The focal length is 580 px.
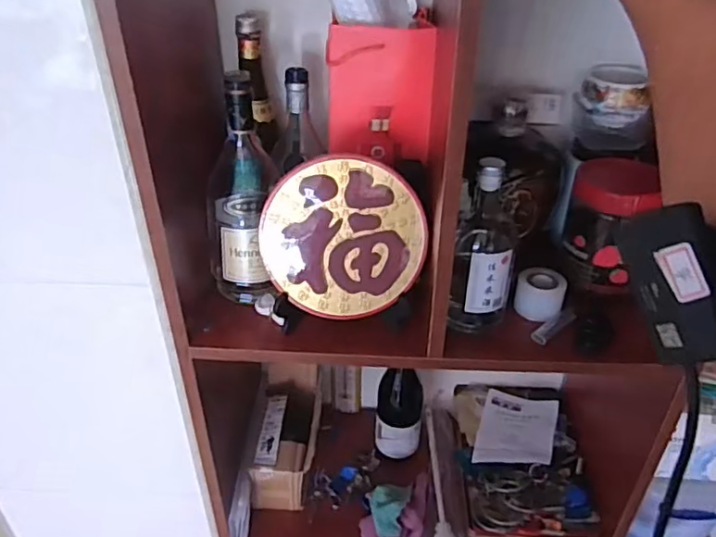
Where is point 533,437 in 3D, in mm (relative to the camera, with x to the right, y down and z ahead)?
(291, 281, 974)

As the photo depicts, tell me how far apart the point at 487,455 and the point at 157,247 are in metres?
0.641

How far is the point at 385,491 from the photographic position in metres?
0.957

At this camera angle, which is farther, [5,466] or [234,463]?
[5,466]

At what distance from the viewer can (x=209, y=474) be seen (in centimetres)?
80.8

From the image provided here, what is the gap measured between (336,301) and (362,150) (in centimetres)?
19.5

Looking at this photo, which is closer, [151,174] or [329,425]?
[151,174]

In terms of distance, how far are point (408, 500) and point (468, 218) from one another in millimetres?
515

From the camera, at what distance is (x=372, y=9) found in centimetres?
66.6

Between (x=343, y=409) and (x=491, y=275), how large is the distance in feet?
1.859

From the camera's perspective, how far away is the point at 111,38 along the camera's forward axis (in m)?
0.486

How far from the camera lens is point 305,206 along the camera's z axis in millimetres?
641

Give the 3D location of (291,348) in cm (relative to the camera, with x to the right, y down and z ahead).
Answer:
(-8.0, 9.6, 69.8)

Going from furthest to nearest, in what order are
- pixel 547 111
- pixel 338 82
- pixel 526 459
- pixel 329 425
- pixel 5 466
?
pixel 5 466 > pixel 329 425 > pixel 526 459 > pixel 547 111 > pixel 338 82

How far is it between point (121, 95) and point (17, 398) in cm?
106.9

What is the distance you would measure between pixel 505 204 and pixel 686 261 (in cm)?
47.3

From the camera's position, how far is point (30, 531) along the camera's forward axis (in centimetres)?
141.8

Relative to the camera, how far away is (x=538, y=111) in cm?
77.5

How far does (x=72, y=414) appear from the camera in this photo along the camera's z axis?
138.5cm

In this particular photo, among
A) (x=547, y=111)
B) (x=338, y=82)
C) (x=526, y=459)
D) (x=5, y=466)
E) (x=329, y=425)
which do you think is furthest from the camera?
(x=5, y=466)

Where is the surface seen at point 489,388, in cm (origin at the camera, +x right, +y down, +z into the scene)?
(24.7, 22.6, 109.9)

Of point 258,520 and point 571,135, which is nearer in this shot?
point 571,135

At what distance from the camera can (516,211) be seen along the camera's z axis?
28.27 inches
